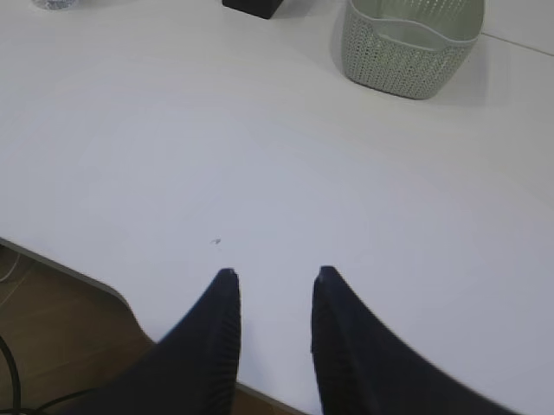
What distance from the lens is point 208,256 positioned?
14.31 inches

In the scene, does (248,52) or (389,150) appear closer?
(389,150)

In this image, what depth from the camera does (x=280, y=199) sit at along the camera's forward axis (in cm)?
40.9

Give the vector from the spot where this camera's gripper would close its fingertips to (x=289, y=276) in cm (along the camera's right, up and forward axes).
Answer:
(1.0, -4.7, 24.0)

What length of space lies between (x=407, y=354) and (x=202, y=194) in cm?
34.0

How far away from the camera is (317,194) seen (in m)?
0.417

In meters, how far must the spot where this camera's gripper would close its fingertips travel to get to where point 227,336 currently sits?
0.032

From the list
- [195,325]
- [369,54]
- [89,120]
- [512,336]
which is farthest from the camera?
[369,54]

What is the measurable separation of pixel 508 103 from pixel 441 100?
0.088 meters

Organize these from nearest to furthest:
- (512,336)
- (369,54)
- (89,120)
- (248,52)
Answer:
(512,336) < (89,120) < (369,54) < (248,52)

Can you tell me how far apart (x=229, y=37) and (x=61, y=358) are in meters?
0.904

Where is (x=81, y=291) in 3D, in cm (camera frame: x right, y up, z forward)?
(-52.7, -27.1, 114.4)

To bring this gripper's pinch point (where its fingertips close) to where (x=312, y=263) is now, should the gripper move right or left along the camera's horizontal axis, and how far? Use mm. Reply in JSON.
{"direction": "right", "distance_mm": 31}

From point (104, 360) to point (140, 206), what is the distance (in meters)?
0.830

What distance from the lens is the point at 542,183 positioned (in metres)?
0.460

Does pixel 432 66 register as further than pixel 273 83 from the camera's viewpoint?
No

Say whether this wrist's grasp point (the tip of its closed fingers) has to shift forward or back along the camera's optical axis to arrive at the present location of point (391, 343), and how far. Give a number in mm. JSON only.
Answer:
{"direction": "back", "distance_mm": 41}

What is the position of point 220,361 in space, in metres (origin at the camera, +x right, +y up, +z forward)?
(-0.011, -0.033, 0.083)

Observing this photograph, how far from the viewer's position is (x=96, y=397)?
6.3 cm

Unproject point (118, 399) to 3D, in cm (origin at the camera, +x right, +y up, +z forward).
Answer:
(-2.3, -3.0, 6.2)

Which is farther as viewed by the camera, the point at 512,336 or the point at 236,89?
the point at 236,89

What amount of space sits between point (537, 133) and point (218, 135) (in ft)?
1.235

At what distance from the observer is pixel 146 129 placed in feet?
1.457

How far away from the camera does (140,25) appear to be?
552 mm

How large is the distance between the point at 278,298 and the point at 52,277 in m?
1.026

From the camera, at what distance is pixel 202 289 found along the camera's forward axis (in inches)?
13.60

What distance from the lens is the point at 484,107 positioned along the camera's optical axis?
529 millimetres
